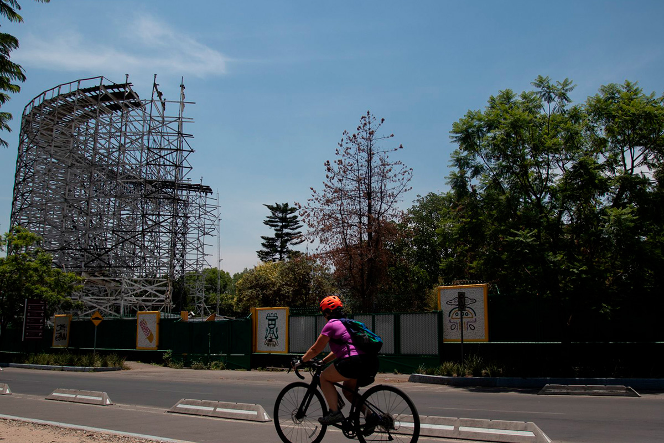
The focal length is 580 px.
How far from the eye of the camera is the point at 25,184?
4719 centimetres

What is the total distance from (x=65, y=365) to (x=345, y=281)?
50.4 feet

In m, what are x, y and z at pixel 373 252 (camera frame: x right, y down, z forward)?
(2.31, 1.73, 32.12)

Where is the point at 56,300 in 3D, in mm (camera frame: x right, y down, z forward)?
(-15756, 4545, 33188)

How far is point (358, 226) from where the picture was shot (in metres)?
32.4

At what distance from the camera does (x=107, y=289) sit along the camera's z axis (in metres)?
45.0

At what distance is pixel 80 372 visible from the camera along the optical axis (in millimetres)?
25297

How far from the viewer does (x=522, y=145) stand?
1892cm

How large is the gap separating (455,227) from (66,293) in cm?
2532

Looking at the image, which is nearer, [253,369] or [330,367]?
[330,367]

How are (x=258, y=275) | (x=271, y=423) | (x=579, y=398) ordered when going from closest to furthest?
(x=271, y=423) < (x=579, y=398) < (x=258, y=275)

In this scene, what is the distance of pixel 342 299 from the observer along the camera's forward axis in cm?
3775

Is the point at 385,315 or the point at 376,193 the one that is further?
the point at 376,193

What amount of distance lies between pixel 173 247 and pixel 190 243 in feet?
10.4

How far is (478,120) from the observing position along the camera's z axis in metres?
19.6

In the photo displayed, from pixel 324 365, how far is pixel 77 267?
41905mm

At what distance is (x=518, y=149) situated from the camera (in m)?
18.7

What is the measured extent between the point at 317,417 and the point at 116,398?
27.7 feet

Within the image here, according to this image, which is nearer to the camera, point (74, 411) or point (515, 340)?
point (74, 411)

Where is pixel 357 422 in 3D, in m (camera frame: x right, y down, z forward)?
(0.26, 2.09, 6.05)

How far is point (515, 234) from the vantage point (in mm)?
17938

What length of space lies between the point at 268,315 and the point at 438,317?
314 inches

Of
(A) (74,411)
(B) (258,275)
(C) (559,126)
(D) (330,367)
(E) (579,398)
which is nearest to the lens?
(D) (330,367)
